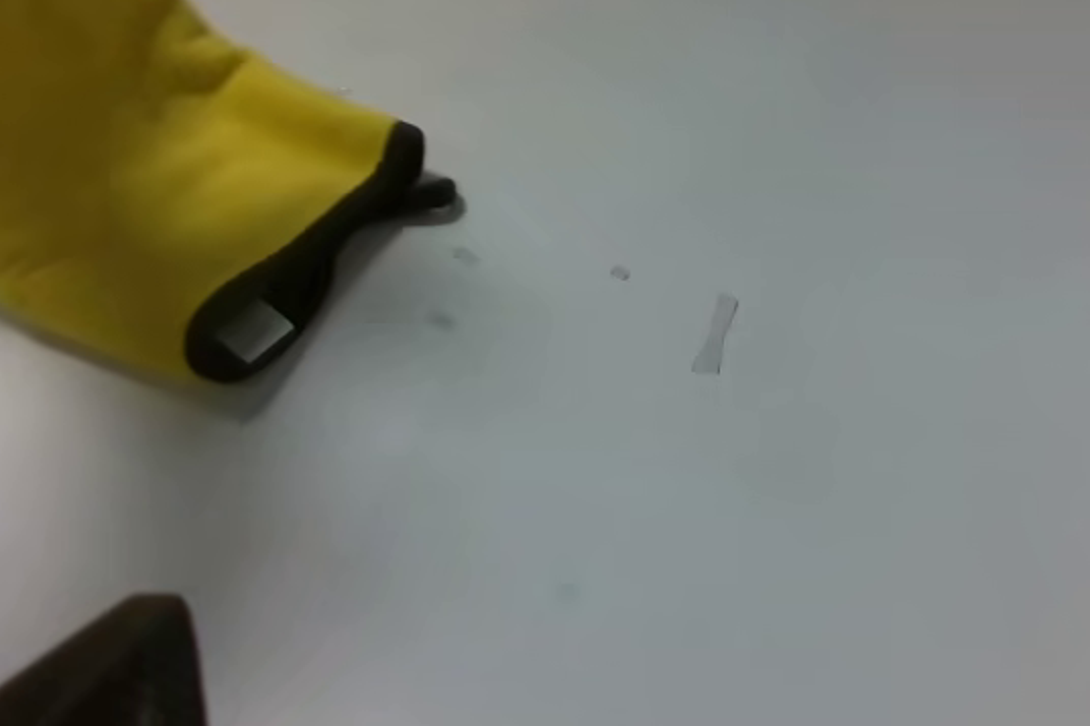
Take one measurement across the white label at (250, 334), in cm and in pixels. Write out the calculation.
Real size: about 2.2 cm
Edges: (232, 350), (277, 313)
Size in pixels = sqrt((277 - 232)^2 + (350 - 313)^2) = 58 px
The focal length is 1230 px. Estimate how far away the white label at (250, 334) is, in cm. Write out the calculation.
Depth = focal length * real size / size in pixels = 1230 * 2.2 / 58 = 46.7 cm
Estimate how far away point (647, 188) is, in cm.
52.9
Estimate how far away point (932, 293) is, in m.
0.483
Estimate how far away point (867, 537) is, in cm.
41.3
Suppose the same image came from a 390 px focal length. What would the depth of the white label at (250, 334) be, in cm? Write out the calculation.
Depth = focal length * real size / size in pixels = 390 * 2.2 / 58 = 14.8 cm
